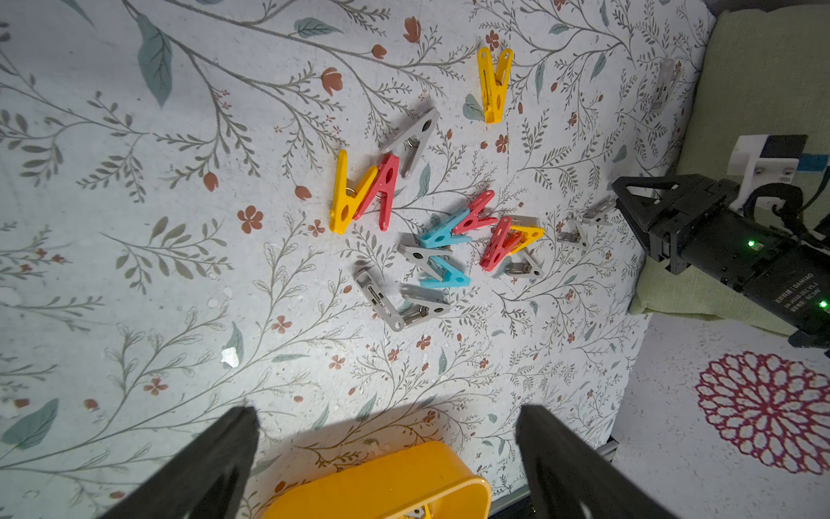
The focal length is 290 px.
The in-plane displacement between the gripper axis and the yellow clothespin at <494, 83> amounts to 85 millimeters to the right and 101 millimeters up.
The move that takes the tool tip to the red pin at <387, 175>, in its own frame, is 6 millimeters to the left, 38 millimeters up and 170 millimeters forward.
Along the tool axis, the yellow clothespin at <494, 83> sits beyond the tool tip by 222 millimeters.
The lateral offset of the teal-blue clothespin at <439, 236> from the gripper fingertips is 41 millimeters to the right.
Measured along the approach axis, the fingertips are short of the teal-blue clothespin at <439, 236> by 184 millimeters.
